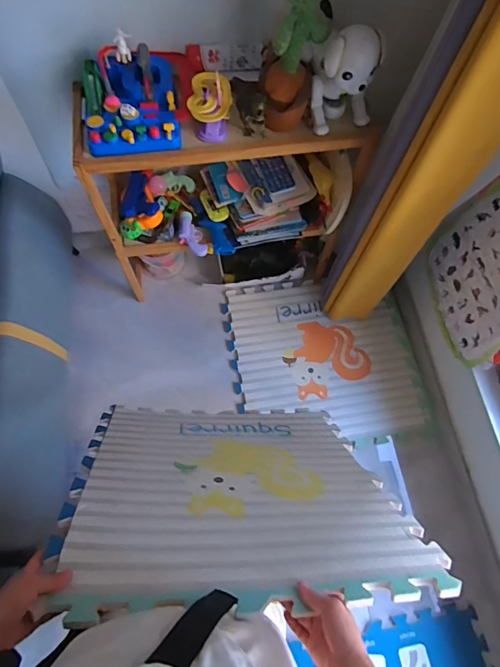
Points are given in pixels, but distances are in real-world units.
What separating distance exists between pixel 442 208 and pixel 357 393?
26.11 inches

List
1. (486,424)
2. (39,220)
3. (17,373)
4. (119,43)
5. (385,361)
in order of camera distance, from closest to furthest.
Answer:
(119,43) → (17,373) → (486,424) → (39,220) → (385,361)

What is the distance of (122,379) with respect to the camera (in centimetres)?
127.5

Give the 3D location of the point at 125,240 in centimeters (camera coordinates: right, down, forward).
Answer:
(-35.6, -26.5, 113.4)

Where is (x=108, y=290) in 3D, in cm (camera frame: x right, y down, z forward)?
(-49.7, -15.1, 139.0)

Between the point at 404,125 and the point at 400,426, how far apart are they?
92.5cm

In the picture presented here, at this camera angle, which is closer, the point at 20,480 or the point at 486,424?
the point at 20,480

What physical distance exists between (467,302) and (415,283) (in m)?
0.259

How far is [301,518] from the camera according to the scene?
28.06 inches

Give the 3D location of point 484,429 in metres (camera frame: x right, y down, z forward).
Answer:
(0.598, 0.243, 1.048)

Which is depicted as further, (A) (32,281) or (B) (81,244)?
(B) (81,244)

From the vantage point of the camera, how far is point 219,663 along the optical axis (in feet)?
1.182

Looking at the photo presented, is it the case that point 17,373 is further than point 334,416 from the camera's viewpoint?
No

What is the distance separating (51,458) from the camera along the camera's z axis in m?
1.001

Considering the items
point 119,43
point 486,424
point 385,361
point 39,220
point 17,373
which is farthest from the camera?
point 385,361

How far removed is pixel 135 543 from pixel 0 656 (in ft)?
0.705

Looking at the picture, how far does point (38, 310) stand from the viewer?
1.144 m

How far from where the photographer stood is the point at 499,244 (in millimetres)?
913

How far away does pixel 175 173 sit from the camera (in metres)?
1.179

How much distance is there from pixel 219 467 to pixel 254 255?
798 mm

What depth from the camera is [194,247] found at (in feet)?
3.686

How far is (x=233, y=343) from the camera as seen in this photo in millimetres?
1371

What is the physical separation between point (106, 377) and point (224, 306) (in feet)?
1.499
